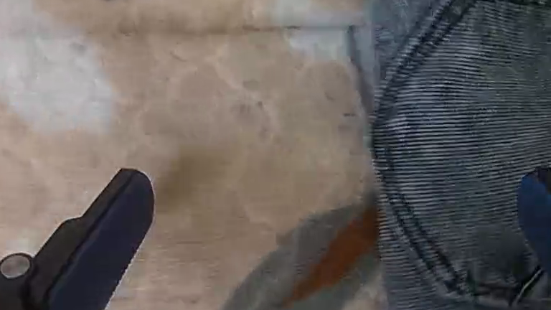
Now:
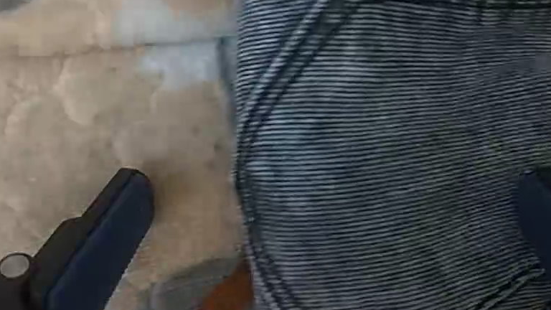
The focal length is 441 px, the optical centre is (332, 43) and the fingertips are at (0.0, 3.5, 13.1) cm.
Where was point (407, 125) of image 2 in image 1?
[509, 95]
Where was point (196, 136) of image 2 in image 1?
[332, 105]
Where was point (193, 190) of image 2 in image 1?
[329, 148]
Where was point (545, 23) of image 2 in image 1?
out of view
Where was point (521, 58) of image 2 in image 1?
out of view
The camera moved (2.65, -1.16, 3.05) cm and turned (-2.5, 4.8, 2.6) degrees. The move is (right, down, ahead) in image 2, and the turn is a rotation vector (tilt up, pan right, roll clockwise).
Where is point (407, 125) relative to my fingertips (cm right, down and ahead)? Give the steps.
Match in image 1: (509, 95)
Lens distortion: too large to triangulate
Depth by eye ≈ 10.2 cm
Right of the camera = (x − centre x) × depth ÷ focal length = (407 − 332) × 10.2 ÷ 441 = 1.7 cm
Down from the camera = (y − centre y) × depth ÷ focal length = (125 − 43) × 10.2 ÷ 441 = 1.9 cm
From the fingertips = (right, down, depth) − fingertips = (1.7, 1.9, 10.2) − (0.0, 3.5, 13.1) = (1.7, -1.6, -2.9) cm
Is that point where the fingertips would close? no
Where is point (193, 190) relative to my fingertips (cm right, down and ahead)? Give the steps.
Match in image 1: (329, 148)
Lens distortion: too large to triangulate
Depth by eye ≈ 11.1 cm
Right of the camera ≈ -3.8 cm
Down from the camera ≈ 4.0 cm
From the fingertips = (right, down, depth) − fingertips = (-3.8, 4.0, 11.1) − (0.0, 3.5, 13.1) = (-3.8, 0.5, -2.0) cm
Is that point where the fingertips would close? maybe
